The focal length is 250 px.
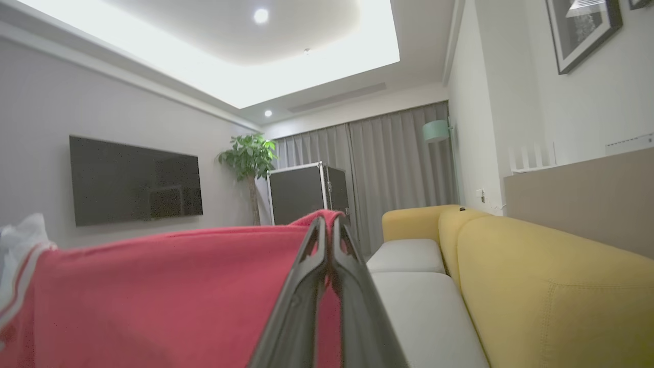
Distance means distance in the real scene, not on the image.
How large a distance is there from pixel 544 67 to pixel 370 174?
2.46 m

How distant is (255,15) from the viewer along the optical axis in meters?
2.17

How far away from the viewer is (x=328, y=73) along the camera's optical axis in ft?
10.02

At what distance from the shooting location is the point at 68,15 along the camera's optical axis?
1791mm

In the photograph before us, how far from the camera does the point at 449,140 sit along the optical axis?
3340mm

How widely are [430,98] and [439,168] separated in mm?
958

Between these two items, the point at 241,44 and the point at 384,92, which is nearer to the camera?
the point at 241,44

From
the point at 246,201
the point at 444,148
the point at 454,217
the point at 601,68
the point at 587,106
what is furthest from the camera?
the point at 246,201

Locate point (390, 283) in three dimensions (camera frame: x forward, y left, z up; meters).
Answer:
(1.346, -0.339, -0.424)

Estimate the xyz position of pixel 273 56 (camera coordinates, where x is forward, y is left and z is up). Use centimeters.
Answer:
(277.1, 60.1, 164.1)

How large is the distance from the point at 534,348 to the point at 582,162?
2.142 feet

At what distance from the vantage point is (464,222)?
1509mm

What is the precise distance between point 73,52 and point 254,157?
193.0cm

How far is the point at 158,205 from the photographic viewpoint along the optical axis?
8.065 feet

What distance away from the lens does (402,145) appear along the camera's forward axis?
3551mm

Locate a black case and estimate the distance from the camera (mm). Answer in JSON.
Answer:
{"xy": [301, 194], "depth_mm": 2859}

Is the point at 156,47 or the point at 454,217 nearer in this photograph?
the point at 454,217

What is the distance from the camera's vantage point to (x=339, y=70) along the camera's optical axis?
9.849 feet

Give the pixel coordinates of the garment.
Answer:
(168, 286)
